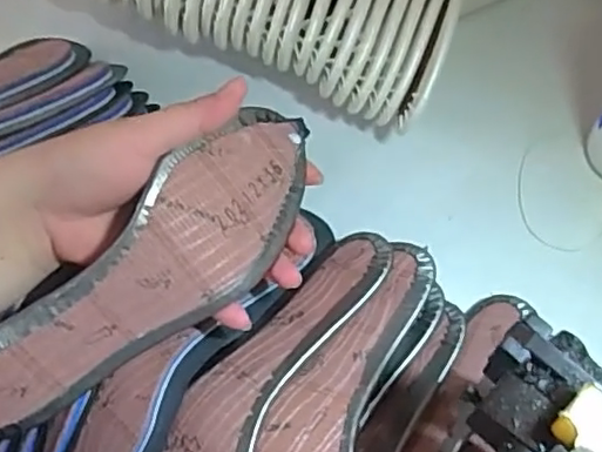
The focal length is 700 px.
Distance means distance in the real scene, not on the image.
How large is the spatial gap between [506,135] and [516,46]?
0.233 ft

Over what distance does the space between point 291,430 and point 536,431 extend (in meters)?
0.150

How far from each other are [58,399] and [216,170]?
5.59 inches

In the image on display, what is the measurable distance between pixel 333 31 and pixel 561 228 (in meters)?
0.191

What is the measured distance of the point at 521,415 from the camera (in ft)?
0.792

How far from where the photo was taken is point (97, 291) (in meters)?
0.355

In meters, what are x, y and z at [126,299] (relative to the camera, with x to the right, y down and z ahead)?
(-0.087, 0.038, 0.360)

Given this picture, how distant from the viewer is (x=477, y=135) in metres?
0.475

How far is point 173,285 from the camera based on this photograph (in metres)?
0.362

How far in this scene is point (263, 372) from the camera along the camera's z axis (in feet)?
1.230

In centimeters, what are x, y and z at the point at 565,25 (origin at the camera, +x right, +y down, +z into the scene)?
(19.1, -14.4, 50.2)

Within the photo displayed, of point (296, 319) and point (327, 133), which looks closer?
point (296, 319)

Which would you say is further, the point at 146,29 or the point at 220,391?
the point at 146,29

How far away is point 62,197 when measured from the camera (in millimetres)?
362

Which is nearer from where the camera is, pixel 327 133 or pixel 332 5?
pixel 332 5

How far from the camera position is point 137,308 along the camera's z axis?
0.362 m

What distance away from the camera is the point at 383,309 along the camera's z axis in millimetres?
390

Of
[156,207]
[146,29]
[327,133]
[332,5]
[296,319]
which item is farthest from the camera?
[146,29]

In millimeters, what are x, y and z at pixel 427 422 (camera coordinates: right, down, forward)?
(72, 111, 380)

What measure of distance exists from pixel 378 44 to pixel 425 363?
0.642 feet

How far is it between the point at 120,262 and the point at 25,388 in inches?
3.10

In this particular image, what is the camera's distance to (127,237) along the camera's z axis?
353 mm

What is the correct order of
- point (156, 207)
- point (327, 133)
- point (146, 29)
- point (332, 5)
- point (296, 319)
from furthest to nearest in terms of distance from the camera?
1. point (146, 29)
2. point (327, 133)
3. point (332, 5)
4. point (296, 319)
5. point (156, 207)
